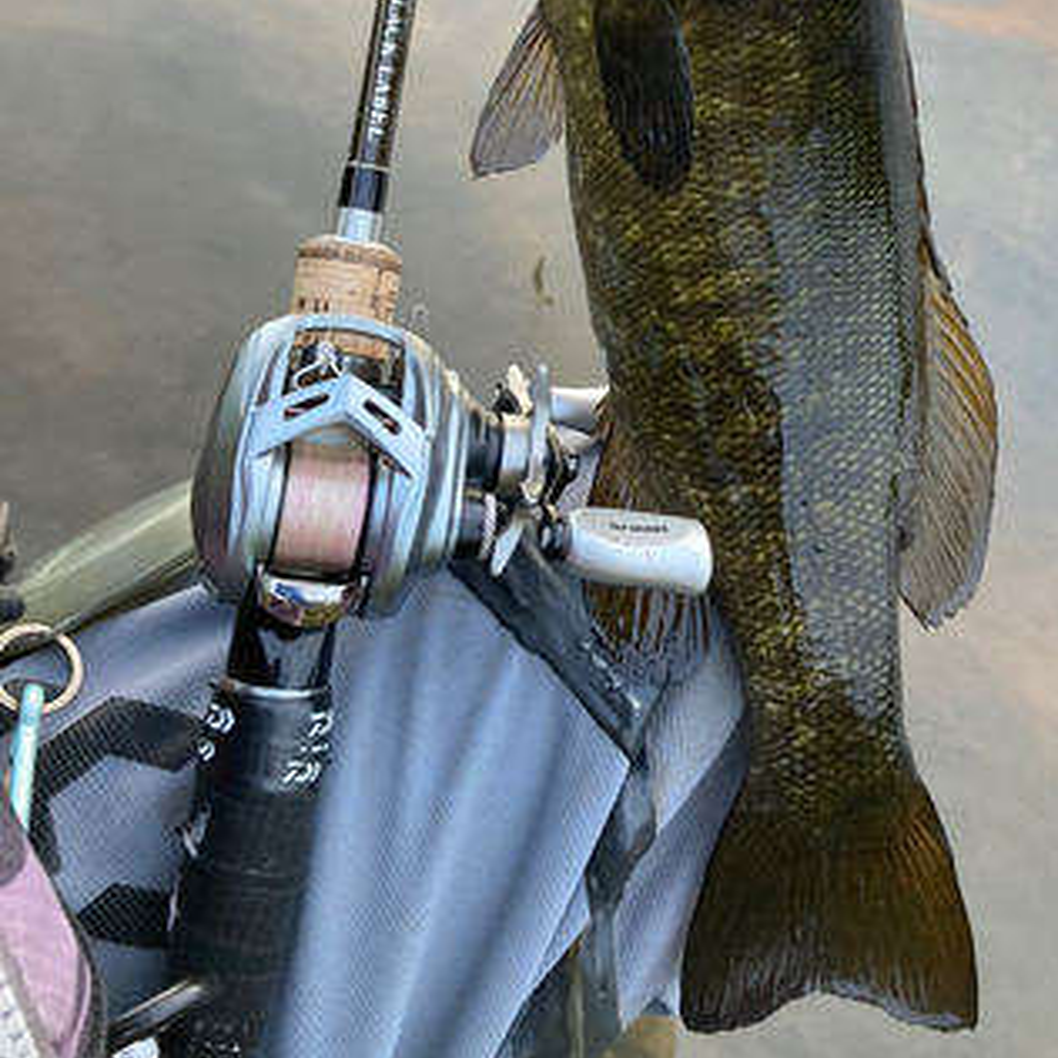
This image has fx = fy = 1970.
the baitcasting reel at x=400, y=477 to point x=503, y=781 straight line - 12.6 cm
camera range to the baitcasting reel - 46.5 cm
point x=507, y=460 to point x=225, y=845 dist - 11.7 cm
front-most of point x=359, y=276, point x=225, y=845 - point x=225, y=845
point x=507, y=460 distance from lens - 49.4 cm
sensor-to-point x=503, y=781 distance - 54.7 cm
